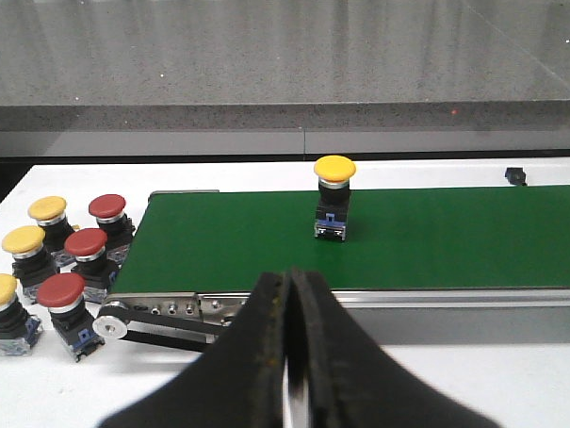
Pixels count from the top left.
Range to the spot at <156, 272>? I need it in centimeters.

I'd say 42.0 centimeters.

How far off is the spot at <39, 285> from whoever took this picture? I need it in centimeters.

Depth: 47.8 centimeters.

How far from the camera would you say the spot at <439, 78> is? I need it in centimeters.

Close to 69.1 centimeters.

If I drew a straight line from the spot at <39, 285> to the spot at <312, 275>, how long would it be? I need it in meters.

Roughly 0.448 meters.

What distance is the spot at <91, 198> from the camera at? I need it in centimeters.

Around 64.0 centimeters.

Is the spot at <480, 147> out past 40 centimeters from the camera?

yes

